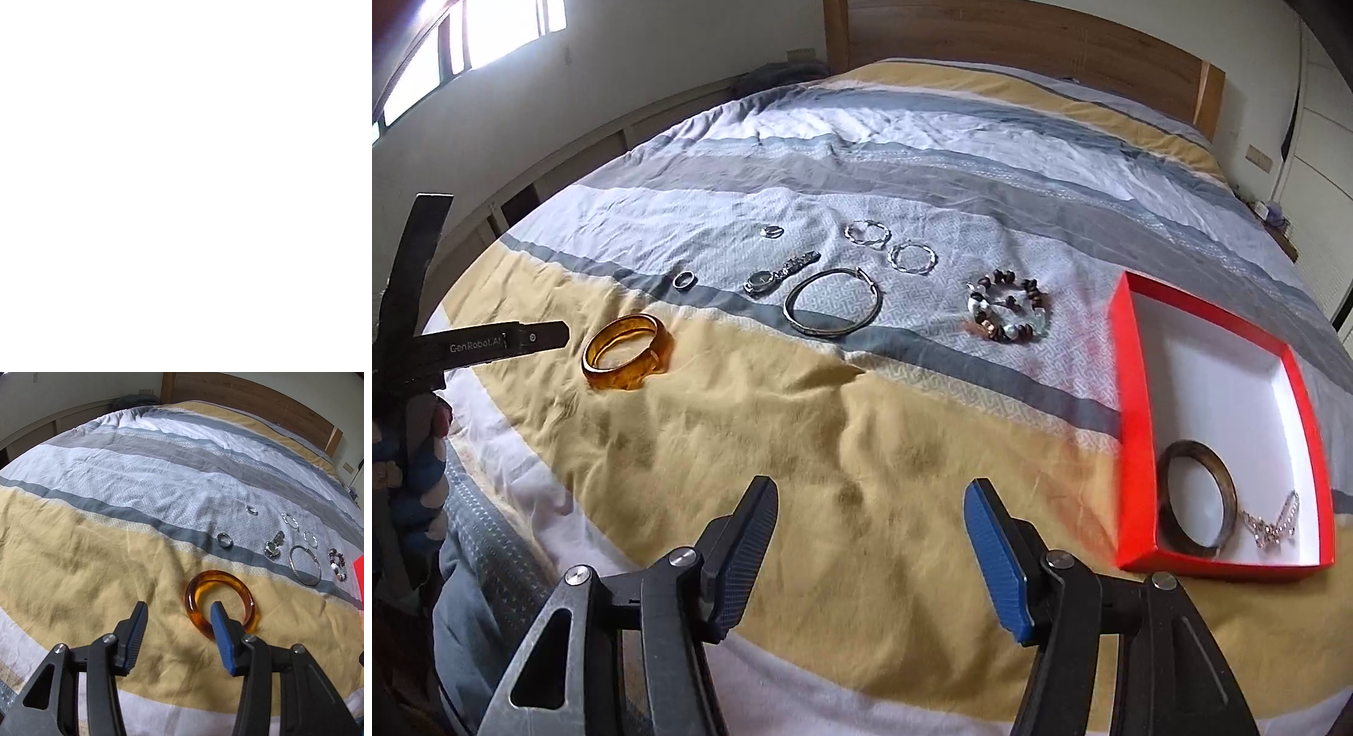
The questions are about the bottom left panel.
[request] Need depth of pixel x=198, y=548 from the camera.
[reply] 8.0 in or so.
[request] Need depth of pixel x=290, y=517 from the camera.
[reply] 11.1 in or so.
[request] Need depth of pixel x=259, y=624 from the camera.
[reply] 6.2 in or so.
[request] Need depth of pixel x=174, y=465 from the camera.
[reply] 12.7 in or so.
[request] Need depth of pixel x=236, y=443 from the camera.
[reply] 21.8 in or so.
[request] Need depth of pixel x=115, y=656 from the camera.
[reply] 2.6 in or so.
